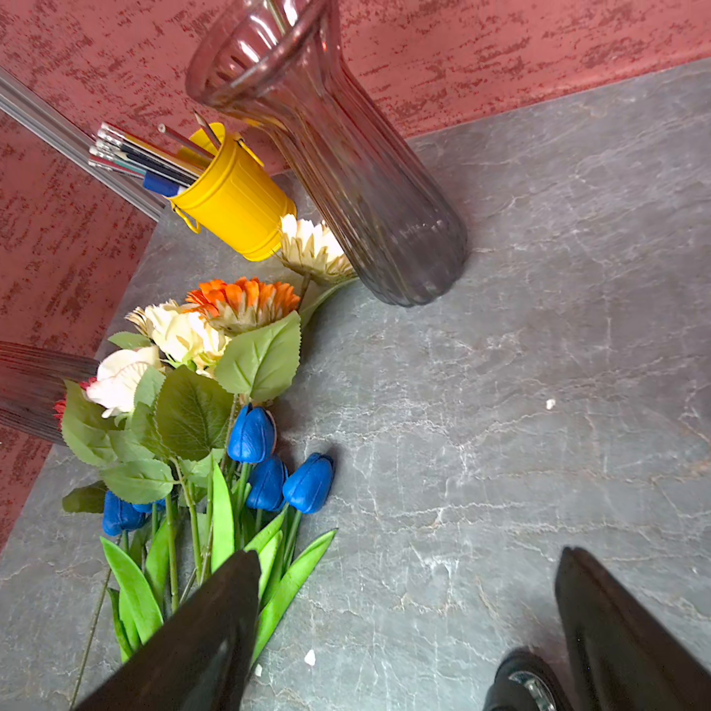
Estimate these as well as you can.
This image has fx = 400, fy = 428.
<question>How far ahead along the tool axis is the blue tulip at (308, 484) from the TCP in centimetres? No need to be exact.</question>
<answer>17 cm</answer>
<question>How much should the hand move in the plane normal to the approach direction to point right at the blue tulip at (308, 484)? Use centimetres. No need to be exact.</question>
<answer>Left: 7 cm, down: 14 cm</answer>
